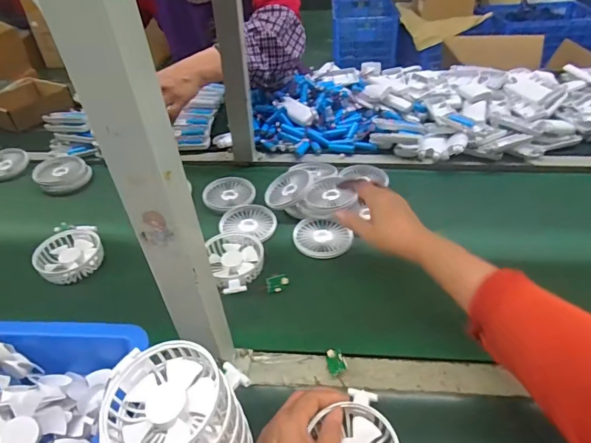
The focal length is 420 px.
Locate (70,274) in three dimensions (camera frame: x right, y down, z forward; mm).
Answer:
(-311, 74, 572)

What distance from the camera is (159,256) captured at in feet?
1.107

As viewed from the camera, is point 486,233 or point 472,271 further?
point 486,233

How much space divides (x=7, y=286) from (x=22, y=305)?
2.39 inches

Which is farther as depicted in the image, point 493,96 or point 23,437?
point 493,96

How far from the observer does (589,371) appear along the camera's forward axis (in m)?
0.312

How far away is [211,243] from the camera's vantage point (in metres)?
0.607

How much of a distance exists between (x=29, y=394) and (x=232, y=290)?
0.237 m

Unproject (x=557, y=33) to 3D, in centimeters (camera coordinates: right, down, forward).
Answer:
(130.9, -93.9, 207.8)

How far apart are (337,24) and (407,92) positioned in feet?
5.735

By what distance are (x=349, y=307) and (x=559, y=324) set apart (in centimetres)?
33.3

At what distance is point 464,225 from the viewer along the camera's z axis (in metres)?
0.775

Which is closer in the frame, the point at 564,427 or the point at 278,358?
the point at 564,427

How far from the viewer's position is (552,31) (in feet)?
6.838

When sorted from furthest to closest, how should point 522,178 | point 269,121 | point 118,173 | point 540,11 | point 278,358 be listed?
point 540,11
point 269,121
point 522,178
point 278,358
point 118,173

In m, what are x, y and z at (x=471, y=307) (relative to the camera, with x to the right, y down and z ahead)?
(0.171, 0.084, 0.404)

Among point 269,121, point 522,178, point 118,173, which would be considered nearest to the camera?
point 118,173

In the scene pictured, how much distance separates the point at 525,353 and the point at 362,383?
17.2 centimetres

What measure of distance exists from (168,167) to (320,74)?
0.671m

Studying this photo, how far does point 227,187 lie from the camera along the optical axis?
71.7 cm

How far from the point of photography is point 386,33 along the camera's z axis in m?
2.372

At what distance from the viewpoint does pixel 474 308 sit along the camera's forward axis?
0.401m

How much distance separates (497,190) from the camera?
738 mm
